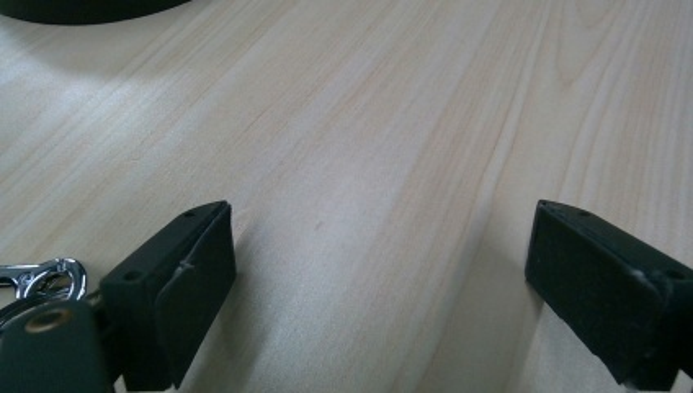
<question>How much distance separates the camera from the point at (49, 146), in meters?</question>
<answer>Roughly 0.12 meters from the viewpoint.</answer>
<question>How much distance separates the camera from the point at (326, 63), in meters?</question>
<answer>Roughly 0.14 meters from the viewpoint.</answer>
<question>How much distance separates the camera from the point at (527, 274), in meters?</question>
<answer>Roughly 0.10 meters from the viewpoint.</answer>
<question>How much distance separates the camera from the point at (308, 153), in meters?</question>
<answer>Roughly 0.12 meters from the viewpoint.</answer>
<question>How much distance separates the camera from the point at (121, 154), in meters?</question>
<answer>Roughly 0.12 meters from the viewpoint.</answer>
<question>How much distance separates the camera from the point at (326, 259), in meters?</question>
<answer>Roughly 0.10 meters from the viewpoint.</answer>
